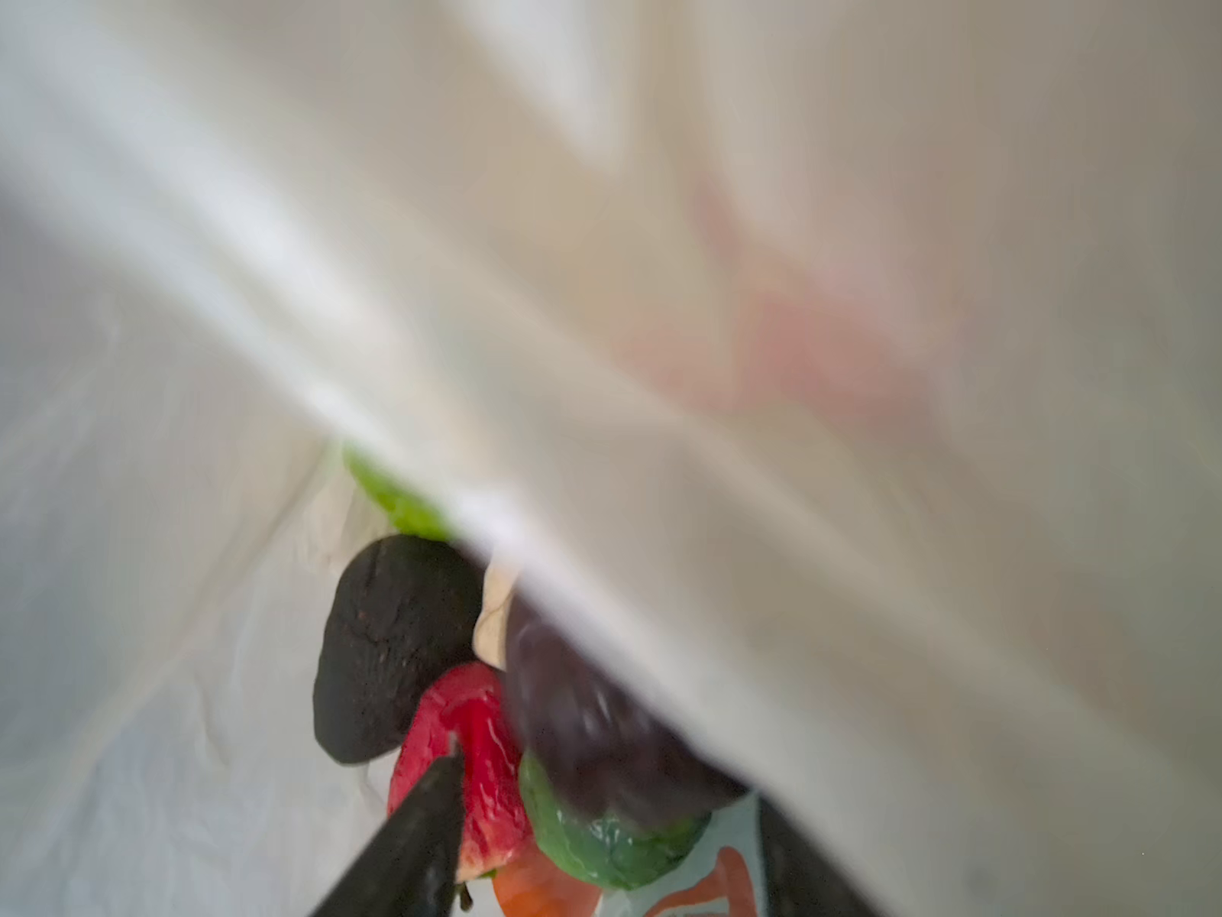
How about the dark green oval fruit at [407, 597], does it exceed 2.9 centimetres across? yes
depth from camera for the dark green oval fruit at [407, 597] 19.4 centimetres
